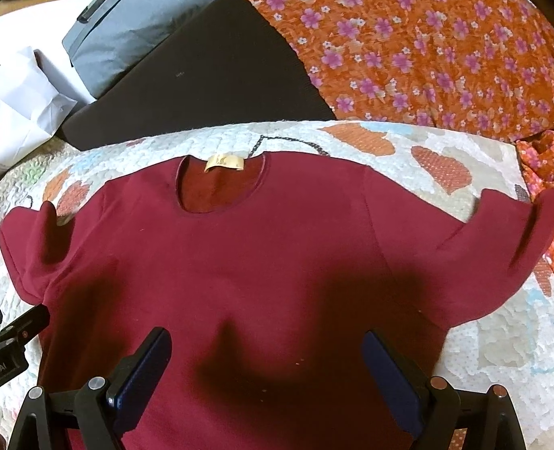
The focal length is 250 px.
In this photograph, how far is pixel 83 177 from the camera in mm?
327

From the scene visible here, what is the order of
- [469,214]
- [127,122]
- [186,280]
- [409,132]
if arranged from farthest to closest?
[127,122] → [409,132] → [469,214] → [186,280]

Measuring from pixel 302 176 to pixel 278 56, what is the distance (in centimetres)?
23.4

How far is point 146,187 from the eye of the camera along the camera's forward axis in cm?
26.3

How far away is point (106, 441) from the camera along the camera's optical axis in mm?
32

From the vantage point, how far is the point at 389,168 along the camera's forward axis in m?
0.258

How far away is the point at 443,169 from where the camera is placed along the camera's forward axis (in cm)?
25.6

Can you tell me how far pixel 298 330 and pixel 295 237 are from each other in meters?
0.075

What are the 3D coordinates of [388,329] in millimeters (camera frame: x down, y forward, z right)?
(64, 137, 72)

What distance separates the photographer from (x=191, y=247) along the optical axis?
0.195 meters

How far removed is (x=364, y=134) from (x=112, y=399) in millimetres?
365

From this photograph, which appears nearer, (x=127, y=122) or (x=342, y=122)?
(x=342, y=122)

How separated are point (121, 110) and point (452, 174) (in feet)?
1.864

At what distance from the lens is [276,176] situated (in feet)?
0.799

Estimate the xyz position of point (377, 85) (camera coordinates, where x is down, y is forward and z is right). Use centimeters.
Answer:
(-23.1, 33.6, 16.1)

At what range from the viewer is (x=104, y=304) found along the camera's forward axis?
6.54 inches

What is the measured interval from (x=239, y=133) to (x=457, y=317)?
1.096ft

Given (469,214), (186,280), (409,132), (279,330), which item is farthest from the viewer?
(409,132)

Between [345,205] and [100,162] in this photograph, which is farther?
[100,162]

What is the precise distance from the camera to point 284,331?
14.0 centimetres

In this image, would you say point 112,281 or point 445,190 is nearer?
point 112,281

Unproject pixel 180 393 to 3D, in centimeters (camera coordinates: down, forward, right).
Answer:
(9.6, 11.3, -5.6)

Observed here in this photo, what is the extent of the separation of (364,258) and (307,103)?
30.3 centimetres
